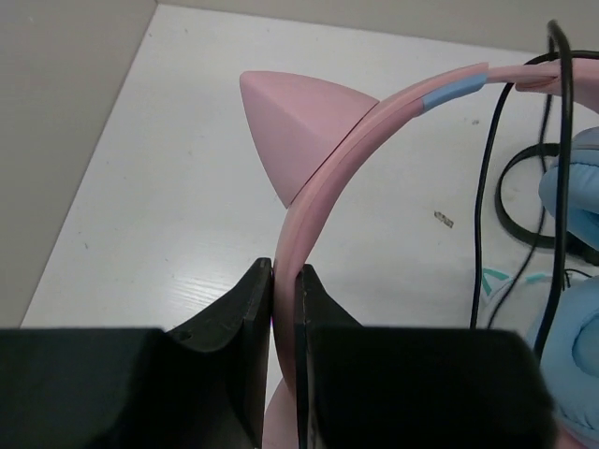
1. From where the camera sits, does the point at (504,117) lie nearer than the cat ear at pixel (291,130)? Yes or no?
No.
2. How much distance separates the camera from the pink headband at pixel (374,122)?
11.4cm.
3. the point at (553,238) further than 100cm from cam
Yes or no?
No.
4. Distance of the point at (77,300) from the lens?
50.4cm.
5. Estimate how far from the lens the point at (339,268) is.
50.0cm.
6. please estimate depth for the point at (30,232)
48.8cm.
